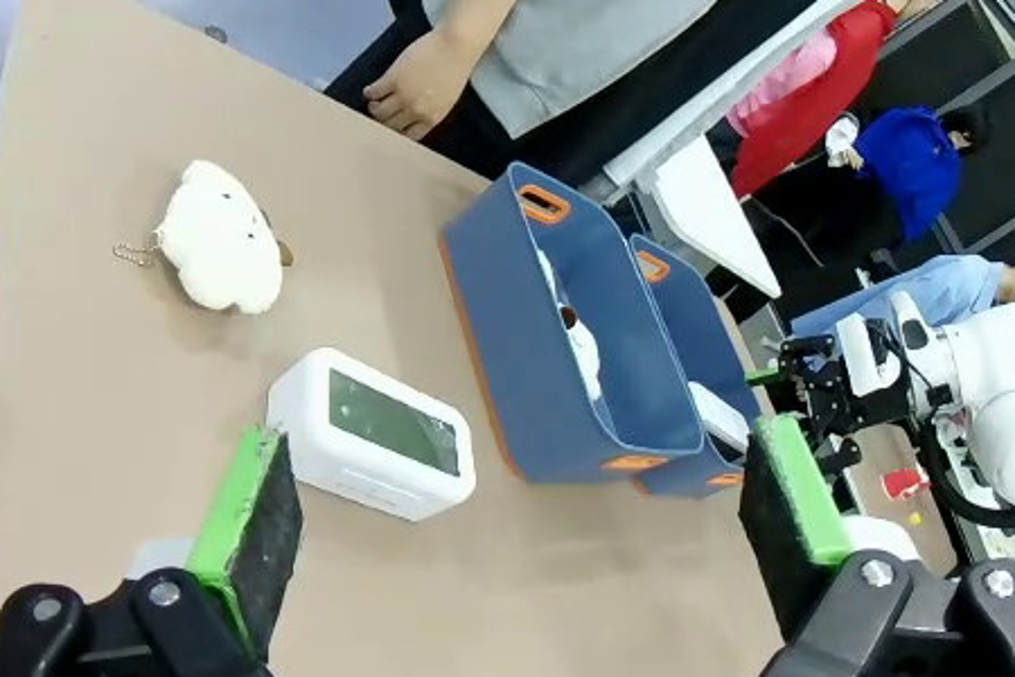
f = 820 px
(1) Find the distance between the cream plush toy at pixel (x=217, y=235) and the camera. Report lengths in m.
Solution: 0.464
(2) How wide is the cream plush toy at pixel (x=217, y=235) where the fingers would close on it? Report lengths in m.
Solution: 0.090
